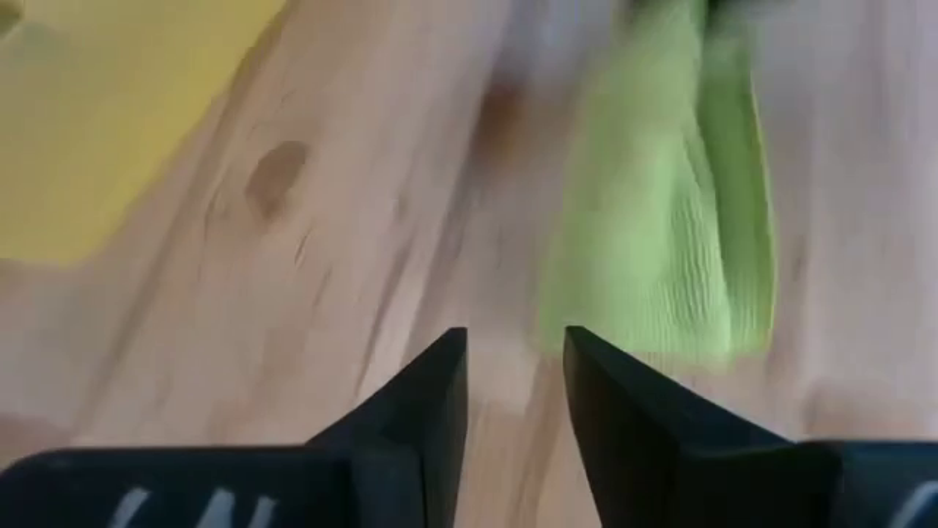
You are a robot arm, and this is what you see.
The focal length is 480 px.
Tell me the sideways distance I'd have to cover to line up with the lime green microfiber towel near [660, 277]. 53 millimeters to the right
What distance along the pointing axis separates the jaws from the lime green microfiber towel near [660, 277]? 57 millimeters
